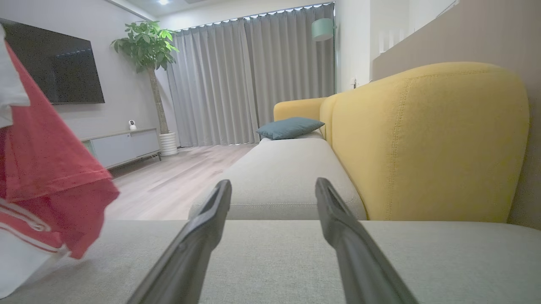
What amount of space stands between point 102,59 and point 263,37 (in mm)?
2328

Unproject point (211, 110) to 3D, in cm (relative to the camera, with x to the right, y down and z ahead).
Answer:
(-110.8, -109.3, 388.8)

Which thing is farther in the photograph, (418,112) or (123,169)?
(123,169)

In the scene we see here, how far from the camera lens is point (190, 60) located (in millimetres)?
3718

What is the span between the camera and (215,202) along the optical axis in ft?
0.302

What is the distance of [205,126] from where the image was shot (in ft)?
13.114

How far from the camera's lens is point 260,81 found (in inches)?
142.92

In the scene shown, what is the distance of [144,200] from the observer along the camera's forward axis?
1.637 metres

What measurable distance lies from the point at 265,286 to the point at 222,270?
0.073m

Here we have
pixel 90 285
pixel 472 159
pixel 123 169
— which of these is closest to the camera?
pixel 90 285

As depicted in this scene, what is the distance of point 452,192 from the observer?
0.469 m

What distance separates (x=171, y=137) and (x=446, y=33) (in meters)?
3.495

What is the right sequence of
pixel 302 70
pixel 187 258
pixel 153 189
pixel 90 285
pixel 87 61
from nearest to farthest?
pixel 187 258
pixel 90 285
pixel 153 189
pixel 87 61
pixel 302 70

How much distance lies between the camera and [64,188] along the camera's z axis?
27.5 cm

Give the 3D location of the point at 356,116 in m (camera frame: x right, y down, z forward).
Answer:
(0.319, -0.197, 0.778)

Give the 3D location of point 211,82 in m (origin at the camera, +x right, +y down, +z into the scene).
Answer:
(-1.079, -1.569, 3.754)

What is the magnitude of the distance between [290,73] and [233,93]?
1044mm

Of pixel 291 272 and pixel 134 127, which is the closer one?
pixel 291 272

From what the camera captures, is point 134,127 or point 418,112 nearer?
point 418,112

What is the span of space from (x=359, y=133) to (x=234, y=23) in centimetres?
369.0

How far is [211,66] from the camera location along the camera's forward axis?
3.686 metres

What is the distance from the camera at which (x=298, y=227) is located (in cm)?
42.1

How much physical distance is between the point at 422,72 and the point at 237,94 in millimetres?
3584
